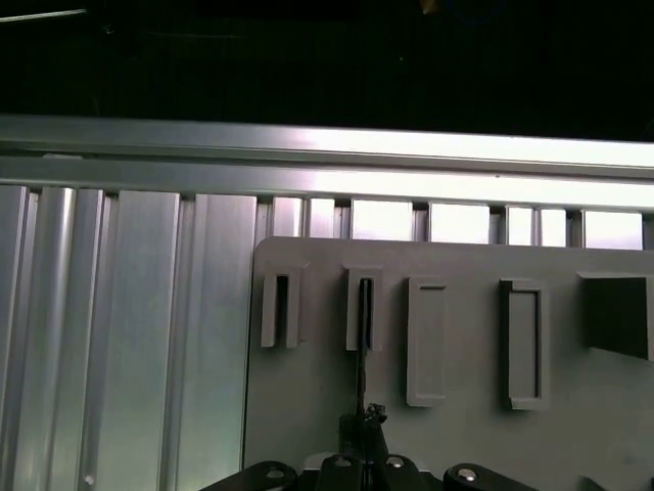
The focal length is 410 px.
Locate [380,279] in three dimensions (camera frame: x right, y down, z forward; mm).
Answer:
(24, 12, 174)

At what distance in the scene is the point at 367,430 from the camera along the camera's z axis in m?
0.14

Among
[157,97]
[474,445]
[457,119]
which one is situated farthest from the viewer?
[157,97]

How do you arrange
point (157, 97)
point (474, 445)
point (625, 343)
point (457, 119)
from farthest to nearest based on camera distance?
point (157, 97), point (457, 119), point (474, 445), point (625, 343)

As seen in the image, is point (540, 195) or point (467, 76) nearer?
point (540, 195)

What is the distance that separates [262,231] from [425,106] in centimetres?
88.6

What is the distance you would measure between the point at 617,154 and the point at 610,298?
0.262 feet

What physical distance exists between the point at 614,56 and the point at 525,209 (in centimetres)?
113.5

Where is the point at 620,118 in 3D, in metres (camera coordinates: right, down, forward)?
(0.701, -0.316, 0.951)

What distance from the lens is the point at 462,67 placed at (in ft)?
3.34

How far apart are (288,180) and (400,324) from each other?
3.53 inches

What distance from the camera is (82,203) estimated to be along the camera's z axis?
20.3 cm

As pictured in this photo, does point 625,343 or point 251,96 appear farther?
point 251,96

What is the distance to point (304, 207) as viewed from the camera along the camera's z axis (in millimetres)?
205

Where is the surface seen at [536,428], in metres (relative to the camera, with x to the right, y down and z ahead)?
(0.101, 0.085, 0.192)

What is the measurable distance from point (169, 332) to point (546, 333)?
0.585 feet

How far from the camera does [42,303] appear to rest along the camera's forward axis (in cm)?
19.8

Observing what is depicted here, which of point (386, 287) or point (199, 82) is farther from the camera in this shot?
point (199, 82)

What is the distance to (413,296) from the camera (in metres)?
0.19

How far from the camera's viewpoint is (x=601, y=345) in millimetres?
183

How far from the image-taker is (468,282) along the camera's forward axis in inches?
7.73

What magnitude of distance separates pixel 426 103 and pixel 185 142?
2.944 ft

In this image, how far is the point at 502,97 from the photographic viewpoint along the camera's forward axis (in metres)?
0.97
